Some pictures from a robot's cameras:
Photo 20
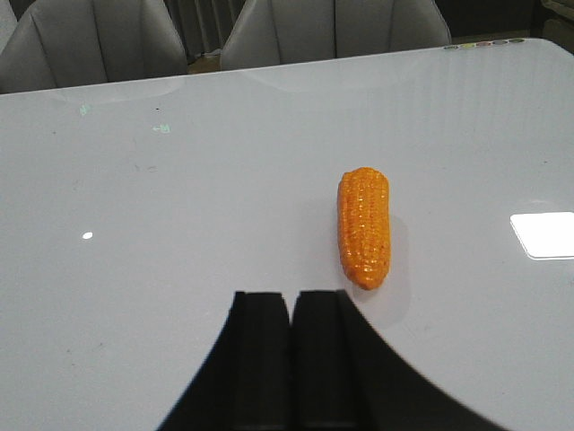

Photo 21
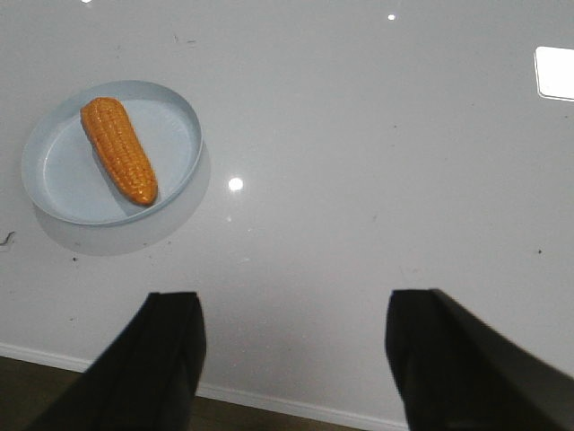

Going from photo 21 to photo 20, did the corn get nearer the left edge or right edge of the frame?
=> right edge
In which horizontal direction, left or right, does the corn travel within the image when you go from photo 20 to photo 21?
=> left
